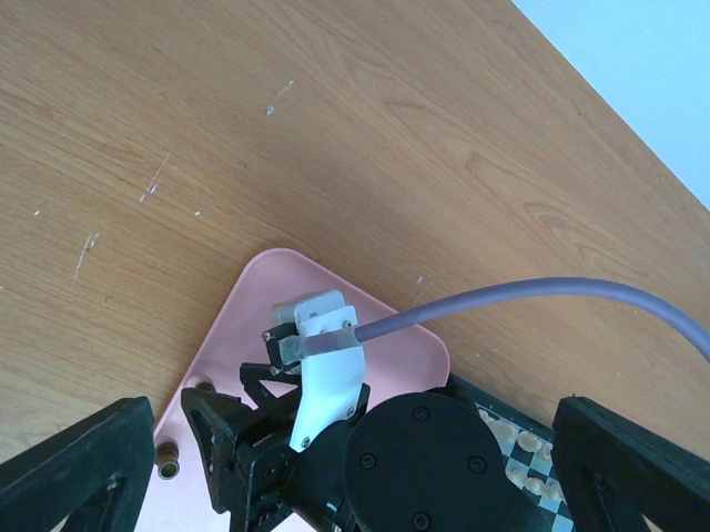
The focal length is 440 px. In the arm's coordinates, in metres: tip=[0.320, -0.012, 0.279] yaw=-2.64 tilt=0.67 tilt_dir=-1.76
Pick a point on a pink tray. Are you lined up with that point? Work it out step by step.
Pink tray: pixel (407, 360)
Spot straight below the gripper: (199, 332)
Error right in the picture ≈ 0.186 m
Error up in the picture ≈ -0.033 m
Picture right, in the arm's axes = (cos(yaw), sin(yaw)) = (cos(-2.64), sin(-2.64)) = (-0.877, -0.481)
Picture up, in the arm's axes = (-sin(yaw), cos(yaw)) = (0.481, -0.877)
Move = error right × picture right + error up × picture up = 0.186 × (-0.877, -0.481) + (-0.033) × (0.481, -0.877) = (-0.179, -0.061) m
Goal = tip + move = (0.320, -0.012) + (-0.179, -0.061) = (0.141, -0.073) m
Length of the move = √((-0.179)² + (-0.061)²) = 0.189 m
Lined up (within 0.02 m)? 0.189 ≥ 0.02, so no
